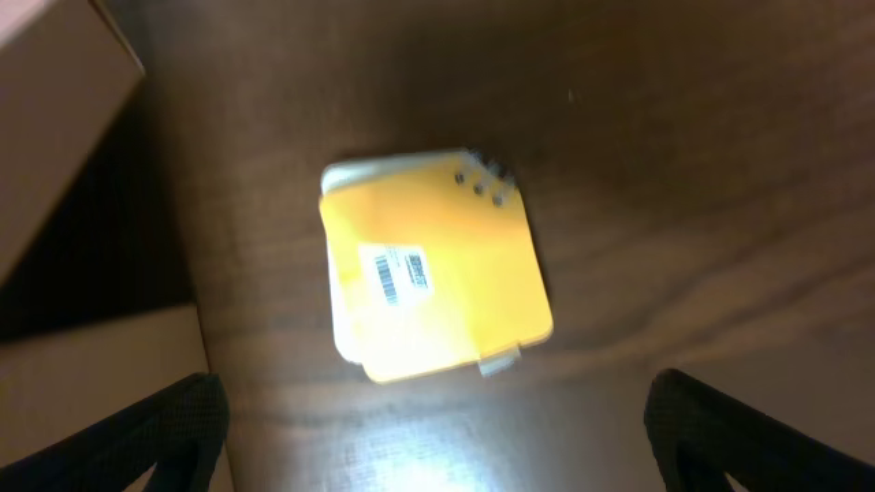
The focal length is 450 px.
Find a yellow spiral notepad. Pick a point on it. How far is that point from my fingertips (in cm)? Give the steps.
Where the fingertips would meet: pixel (432, 406), depth ≈ 9.5 cm
Yellow spiral notepad: pixel (439, 295), depth ≈ 17.6 cm
Forward = object depth - fingertip depth = 17.6 - 9.5 = 8.1 cm
Right of the fingertips ≈ 0.3 cm
Down from the fingertips ≈ -1.4 cm
Straight-line distance = sqrt(forward^2 + right^2 + down^2) = sqrt(8.1^2 + 0.3^2 + (-1.4)^2) = 8.2 cm
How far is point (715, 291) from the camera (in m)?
0.185
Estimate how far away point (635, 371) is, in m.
0.189
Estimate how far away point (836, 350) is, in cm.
18.3
